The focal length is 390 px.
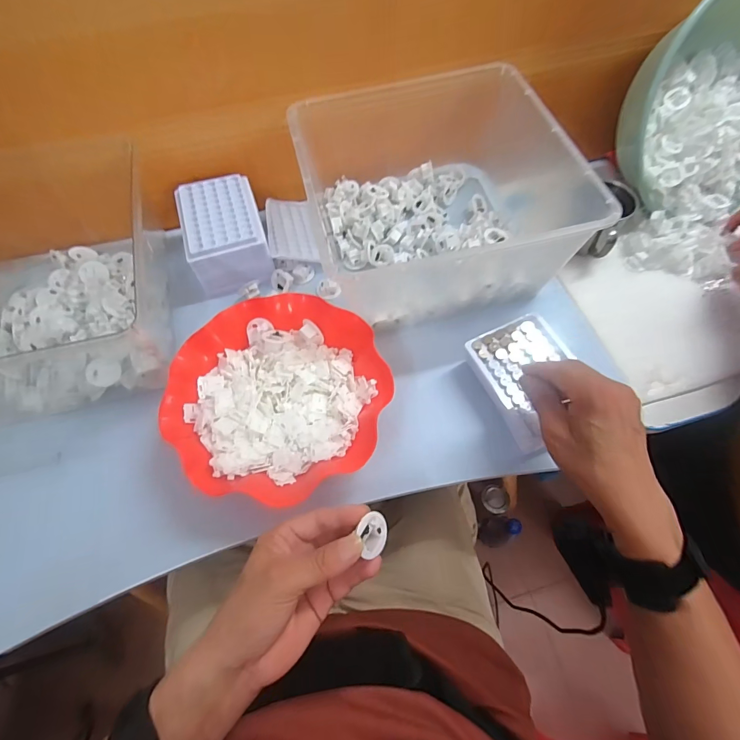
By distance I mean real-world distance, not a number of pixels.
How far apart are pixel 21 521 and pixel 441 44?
72.4 centimetres

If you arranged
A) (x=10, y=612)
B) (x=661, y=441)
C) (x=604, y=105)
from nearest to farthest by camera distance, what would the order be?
1. (x=10, y=612)
2. (x=604, y=105)
3. (x=661, y=441)

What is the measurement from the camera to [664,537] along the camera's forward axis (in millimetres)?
284

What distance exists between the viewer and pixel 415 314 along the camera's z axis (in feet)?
1.620

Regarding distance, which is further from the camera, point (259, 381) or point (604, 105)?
point (604, 105)

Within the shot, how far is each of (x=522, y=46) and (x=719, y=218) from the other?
1.284ft

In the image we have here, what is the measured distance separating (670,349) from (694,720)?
1.423 feet

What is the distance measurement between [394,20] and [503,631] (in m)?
1.184

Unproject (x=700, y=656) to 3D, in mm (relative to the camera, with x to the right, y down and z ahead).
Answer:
(232, 201, 273)

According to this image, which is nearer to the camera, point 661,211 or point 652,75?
point 652,75

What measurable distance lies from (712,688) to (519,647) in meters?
0.790

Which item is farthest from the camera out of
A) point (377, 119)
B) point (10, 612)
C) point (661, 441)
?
point (661, 441)

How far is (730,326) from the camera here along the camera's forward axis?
535 millimetres

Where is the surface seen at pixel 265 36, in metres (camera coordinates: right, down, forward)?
(-0.126, -0.402, 0.469)

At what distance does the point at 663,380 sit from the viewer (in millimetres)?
503

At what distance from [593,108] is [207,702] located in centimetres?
85.0

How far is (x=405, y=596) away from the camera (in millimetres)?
453

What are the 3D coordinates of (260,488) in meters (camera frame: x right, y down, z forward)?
(-0.103, 0.111, 0.366)

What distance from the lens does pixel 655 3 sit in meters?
0.520

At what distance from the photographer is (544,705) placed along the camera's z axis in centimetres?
87.5

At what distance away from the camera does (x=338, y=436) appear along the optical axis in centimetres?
39.3

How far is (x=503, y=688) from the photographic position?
40.4 cm

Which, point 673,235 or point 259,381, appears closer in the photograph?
point 259,381
